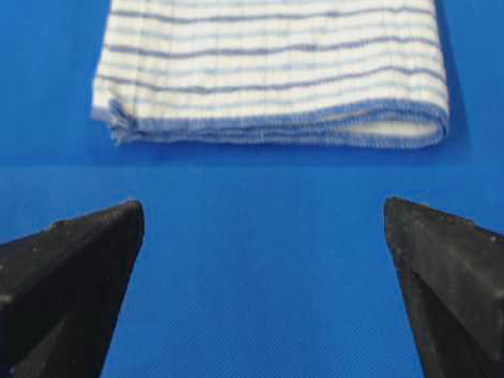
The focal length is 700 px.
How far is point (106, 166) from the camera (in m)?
0.338
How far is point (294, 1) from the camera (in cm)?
39.2
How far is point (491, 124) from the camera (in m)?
0.347
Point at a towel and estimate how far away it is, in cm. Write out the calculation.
Pixel: (274, 43)
Edge pixels: (102, 42), (441, 48)
Size in pixels = sqrt((441 - 102)^2 + (48 - 42)^2) = 339 px
True size: about 17.7 cm
Distance = focal length * true size / size in pixels = 700 * 17.7 / 339 = 36.5 cm
